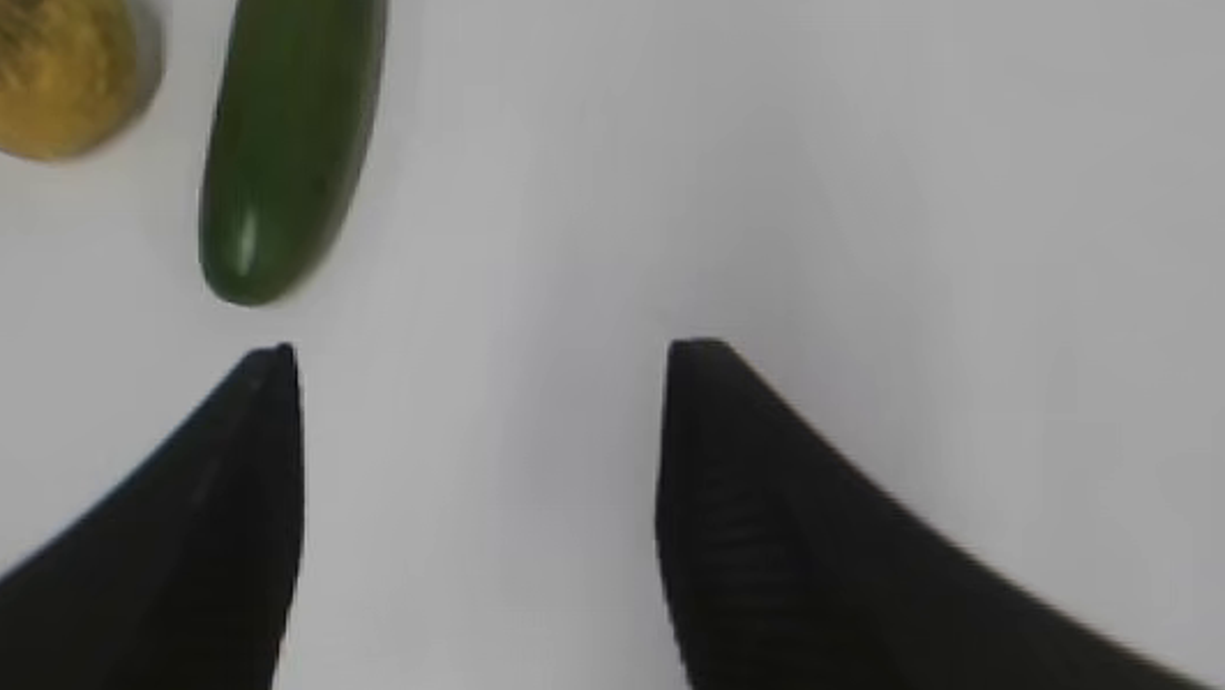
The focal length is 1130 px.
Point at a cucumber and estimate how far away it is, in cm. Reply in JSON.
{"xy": [294, 109], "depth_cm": 36.9}
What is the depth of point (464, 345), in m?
0.37
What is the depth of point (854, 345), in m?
0.36
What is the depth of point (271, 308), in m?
0.38
